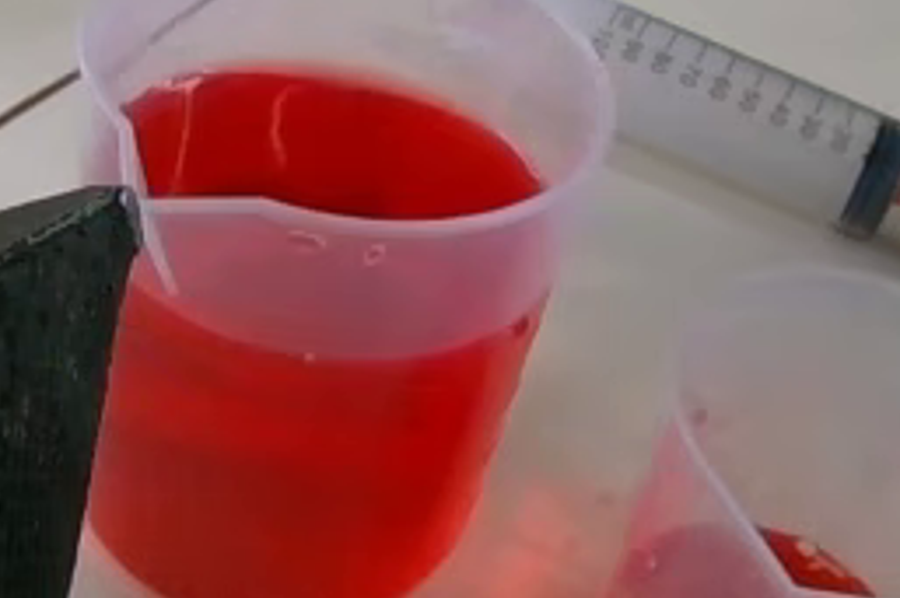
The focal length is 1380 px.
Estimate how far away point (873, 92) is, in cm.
47.0
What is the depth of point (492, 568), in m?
0.278
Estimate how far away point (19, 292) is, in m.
0.079
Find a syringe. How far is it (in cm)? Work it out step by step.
Position in the image: (712, 110)
Edges: (742, 186), (790, 73)
Size in pixels = sqrt((790 - 742)**2 + (186 - 73)**2) = 123 px
Real size ~ 3.6 cm
Depth = focal length * real size / size in pixels = 1380 * 3.6 / 123 = 40.4 cm
